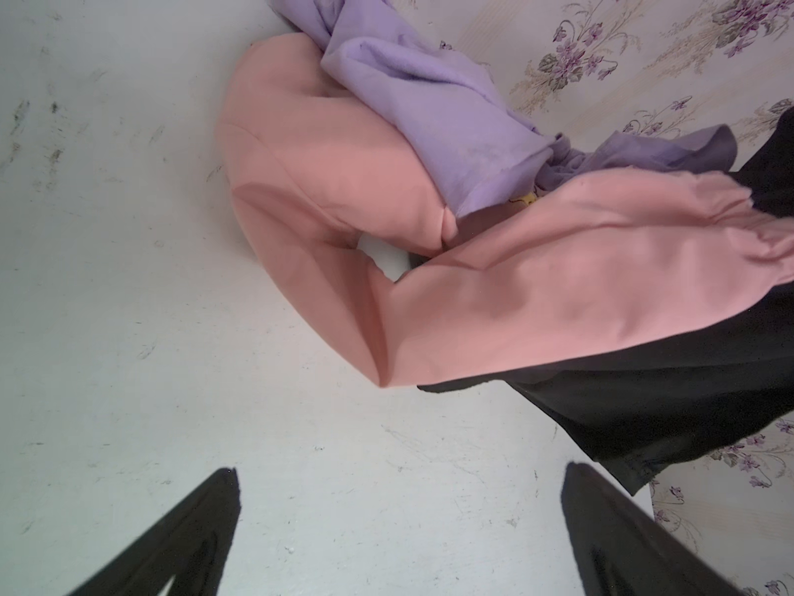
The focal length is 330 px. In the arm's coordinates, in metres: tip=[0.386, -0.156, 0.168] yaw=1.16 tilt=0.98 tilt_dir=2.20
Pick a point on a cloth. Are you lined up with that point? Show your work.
Cloth: at (485, 154)
Going straight down, the gripper lands at: (249, 450)
Offset right in the image ~ 0.061 m
Offset up in the image ~ 0.141 m
Image right, in the arm's axes = (cos(yaw), sin(yaw)) = (cos(1.16), sin(1.16)) = (0.399, 0.917)
Image up, in the arm's axes = (-sin(yaw), cos(yaw)) = (-0.917, 0.399)
Move = offset right * image right + offset up * image up = 0.061 * (0.399, 0.917) + 0.141 * (-0.917, 0.399) = (-0.105, 0.112) m
New position = tip + move = (0.386, -0.156) + (-0.105, 0.112) = (0.281, -0.044) m
Distance to move = sqrt((-0.105)**2 + 0.112**2) = 0.154 m
Lined up (within 0.02 m)? 0.154 >= 0.02, so no
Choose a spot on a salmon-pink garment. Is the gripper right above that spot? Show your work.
Salmon-pink garment: at (636, 255)
Going straight down, the gripper lands at: (249, 450)
Offset right in the image ~ 0.110 m
Offset up in the image ~ 0.083 m
Image right, in the arm's axes = (cos(yaw), sin(yaw)) = (cos(1.16), sin(1.16)) = (0.399, 0.917)
Image up, in the arm's axes = (-sin(yaw), cos(yaw)) = (-0.917, 0.399)
Move = offset right * image right + offset up * image up = 0.110 * (0.399, 0.917) + 0.083 * (-0.917, 0.399) = (-0.032, 0.134) m
New position = tip + move = (0.386, -0.156) + (-0.032, 0.134) = (0.354, -0.022) m
Distance to move = sqrt((-0.032)**2 + 0.134**2) = 0.138 m
Lined up (within 0.02 m)? 0.138 >= 0.02, so no
